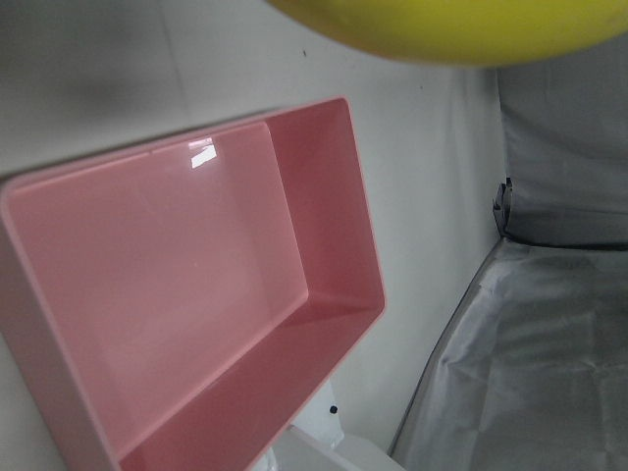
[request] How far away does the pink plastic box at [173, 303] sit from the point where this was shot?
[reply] The camera is 15.1 inches from the pink plastic box at [173, 303].
